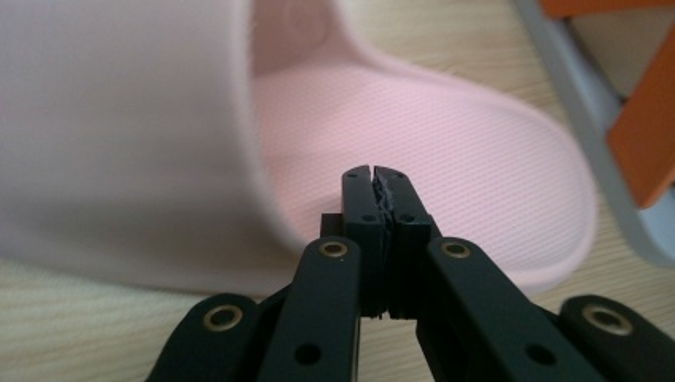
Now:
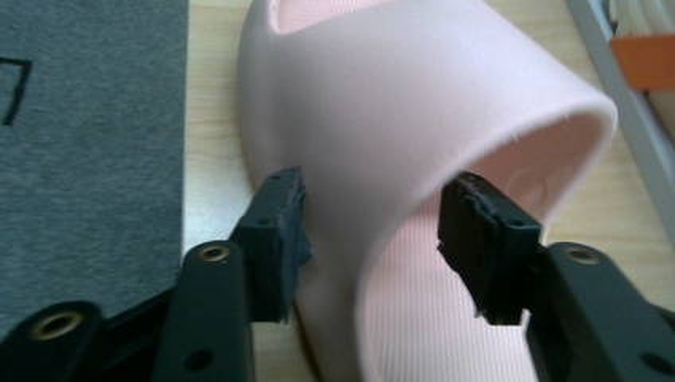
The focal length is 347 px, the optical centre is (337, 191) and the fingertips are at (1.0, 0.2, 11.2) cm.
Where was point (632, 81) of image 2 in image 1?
[550, 9]
